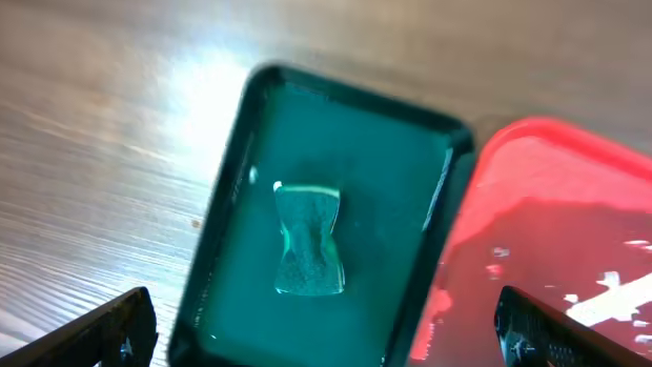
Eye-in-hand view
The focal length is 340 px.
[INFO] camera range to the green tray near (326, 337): 0.305m
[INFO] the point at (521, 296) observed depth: 0.084m
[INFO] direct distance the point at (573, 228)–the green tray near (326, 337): 0.238m
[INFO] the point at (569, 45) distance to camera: 0.294m
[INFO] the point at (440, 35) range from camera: 0.298m
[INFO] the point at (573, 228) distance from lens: 0.295m
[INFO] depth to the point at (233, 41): 0.306m
